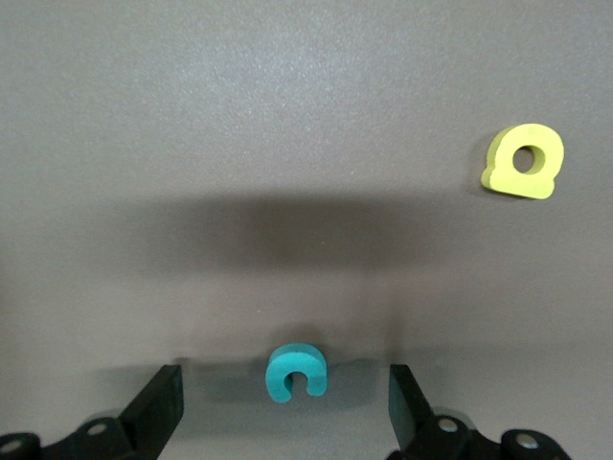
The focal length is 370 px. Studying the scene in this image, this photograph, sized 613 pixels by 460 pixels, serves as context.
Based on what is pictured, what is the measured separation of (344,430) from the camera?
159 mm

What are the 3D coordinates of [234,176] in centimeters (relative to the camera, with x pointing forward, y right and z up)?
(13.6, -2.8, 2.1)

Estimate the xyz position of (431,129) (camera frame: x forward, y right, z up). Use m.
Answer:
(0.134, 0.044, 0.038)

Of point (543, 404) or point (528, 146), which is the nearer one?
point (528, 146)

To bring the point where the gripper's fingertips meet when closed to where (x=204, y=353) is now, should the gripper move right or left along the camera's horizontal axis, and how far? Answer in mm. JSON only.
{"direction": "left", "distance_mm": 32}

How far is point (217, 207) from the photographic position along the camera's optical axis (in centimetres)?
13.9

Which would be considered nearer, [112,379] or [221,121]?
[221,121]

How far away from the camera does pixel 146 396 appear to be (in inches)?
4.89

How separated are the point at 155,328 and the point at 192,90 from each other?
0.09 meters

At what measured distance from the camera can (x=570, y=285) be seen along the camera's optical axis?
5.79 inches

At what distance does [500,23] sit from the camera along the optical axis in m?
0.13

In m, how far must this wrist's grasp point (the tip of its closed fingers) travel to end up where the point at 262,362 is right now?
0.02

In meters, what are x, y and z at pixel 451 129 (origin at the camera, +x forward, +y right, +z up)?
(0.134, 0.052, 0.038)

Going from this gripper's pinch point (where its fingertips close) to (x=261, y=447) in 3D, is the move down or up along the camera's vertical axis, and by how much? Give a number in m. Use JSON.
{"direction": "down", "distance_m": 0.030}

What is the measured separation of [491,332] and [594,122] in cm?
8.8

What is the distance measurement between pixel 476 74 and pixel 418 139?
30 millimetres

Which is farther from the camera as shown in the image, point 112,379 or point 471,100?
point 112,379

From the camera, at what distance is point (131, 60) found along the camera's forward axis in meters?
0.13

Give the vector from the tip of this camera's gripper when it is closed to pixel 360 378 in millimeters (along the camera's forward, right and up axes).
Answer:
(-10, 32, 2)

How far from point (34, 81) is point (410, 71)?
13.1 centimetres

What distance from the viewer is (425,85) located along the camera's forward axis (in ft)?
0.43

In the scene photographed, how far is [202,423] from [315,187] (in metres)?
0.11

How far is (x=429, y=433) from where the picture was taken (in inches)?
4.02

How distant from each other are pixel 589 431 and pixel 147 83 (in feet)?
0.75

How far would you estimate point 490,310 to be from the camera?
149mm
